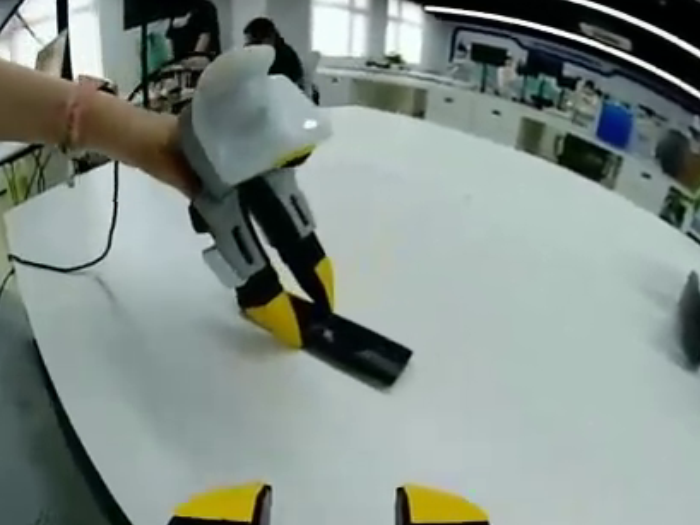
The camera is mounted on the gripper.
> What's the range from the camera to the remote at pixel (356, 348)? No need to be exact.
25 cm
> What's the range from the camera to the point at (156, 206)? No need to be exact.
47 cm
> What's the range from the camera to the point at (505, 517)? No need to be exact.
16 cm
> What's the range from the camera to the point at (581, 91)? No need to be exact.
368 cm
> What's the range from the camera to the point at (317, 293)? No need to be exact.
28 cm
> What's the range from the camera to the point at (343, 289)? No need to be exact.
33 cm
